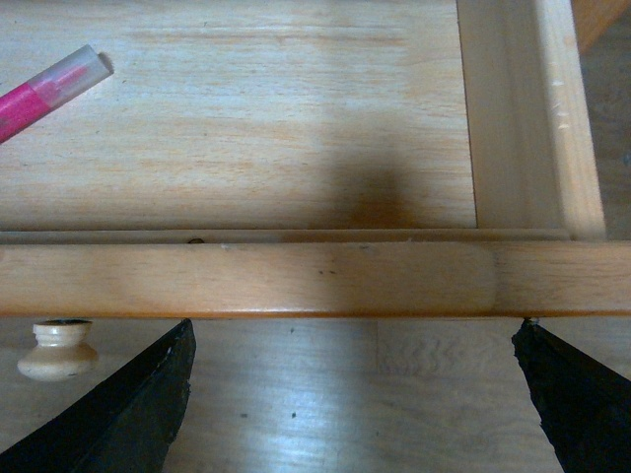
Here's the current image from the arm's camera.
I want to know how far the point at (156, 389) is from the camera.
3.1 in
please estimate depth for the pink marker at pixel (44, 89)
8.0 in
Camera-to-point at (15, 405) range?
18.1 in
What's the range from the camera to the point at (104, 124)?
8.0 in
I'm trying to figure out how much farther back the point at (380, 455) is than the point at (493, 165). Any idea?
10.4 in
